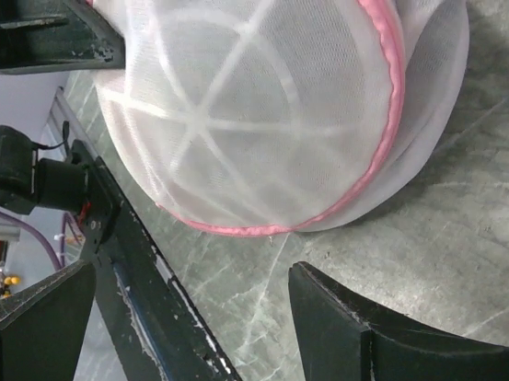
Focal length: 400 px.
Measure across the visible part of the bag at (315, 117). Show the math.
True size ~ 16.2 cm
Opposite edges: (105, 117), (447, 117)
Size in pixels = 447 - 105 = 342 px
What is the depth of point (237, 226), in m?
0.216
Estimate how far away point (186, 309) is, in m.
0.332
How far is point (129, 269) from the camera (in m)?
0.420
